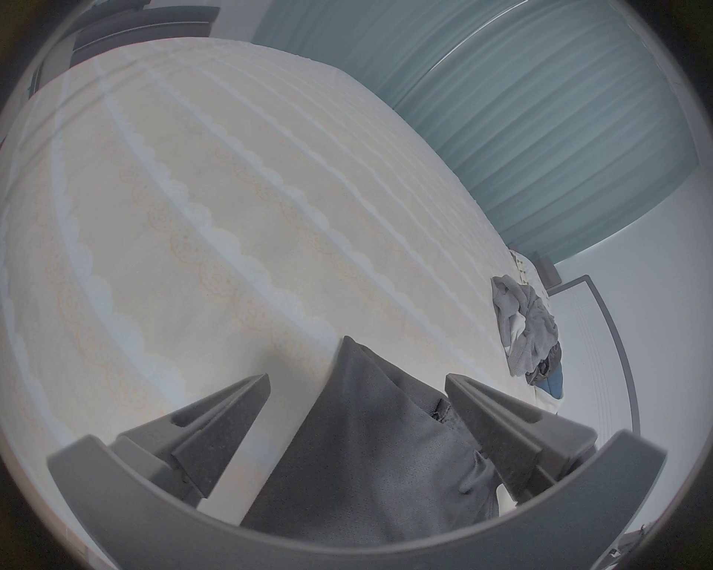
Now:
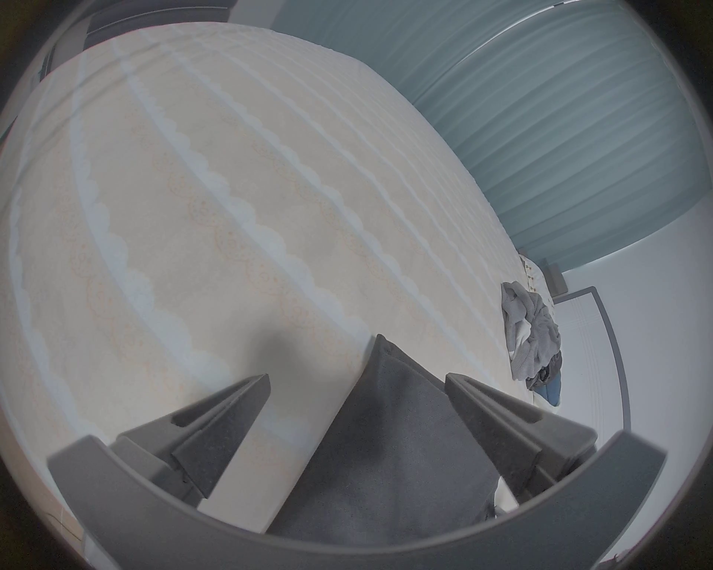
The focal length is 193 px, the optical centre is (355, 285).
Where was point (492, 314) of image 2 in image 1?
[483, 310]
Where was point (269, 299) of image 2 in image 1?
[222, 301]
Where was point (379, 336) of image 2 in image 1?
[346, 338]
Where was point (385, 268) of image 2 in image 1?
[354, 266]
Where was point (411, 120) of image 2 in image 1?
[390, 122]
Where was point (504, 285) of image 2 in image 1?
[494, 280]
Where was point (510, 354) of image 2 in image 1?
[506, 350]
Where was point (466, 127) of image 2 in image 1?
[447, 127]
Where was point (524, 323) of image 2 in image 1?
[518, 316]
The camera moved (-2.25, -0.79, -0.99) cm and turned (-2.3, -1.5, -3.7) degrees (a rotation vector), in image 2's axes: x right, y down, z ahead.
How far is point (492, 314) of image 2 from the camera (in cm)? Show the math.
Same point in image 1: (483, 310)
Lens distortion: too large to triangulate
Depth ≈ 31.7 cm
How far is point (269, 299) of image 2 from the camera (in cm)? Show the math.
Same point in image 1: (222, 301)
Lens distortion: too large to triangulate
Depth ≈ 10.7 cm
